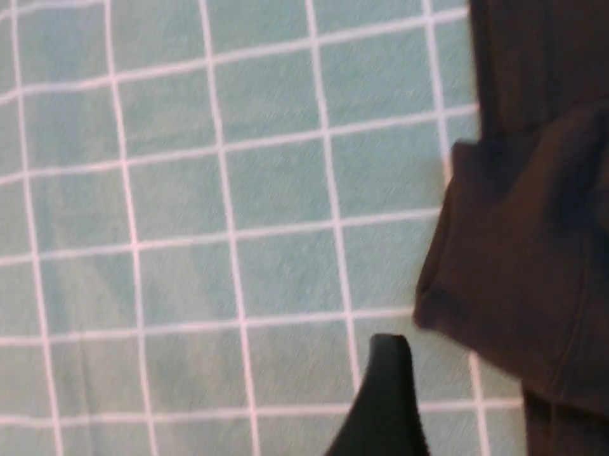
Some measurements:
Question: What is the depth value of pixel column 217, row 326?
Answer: 24.7 cm.

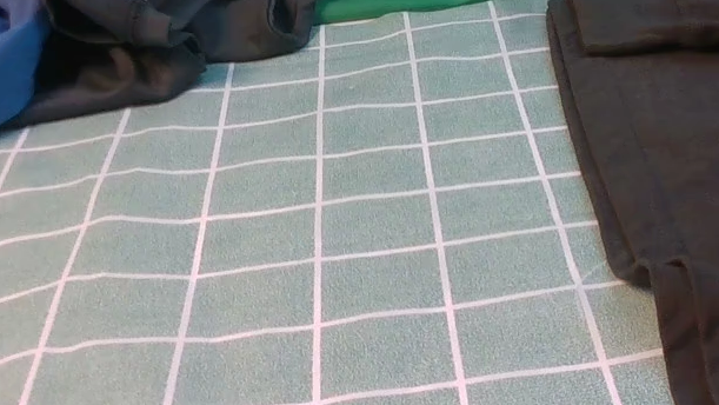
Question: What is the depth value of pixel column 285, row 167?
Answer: 47.7 cm.

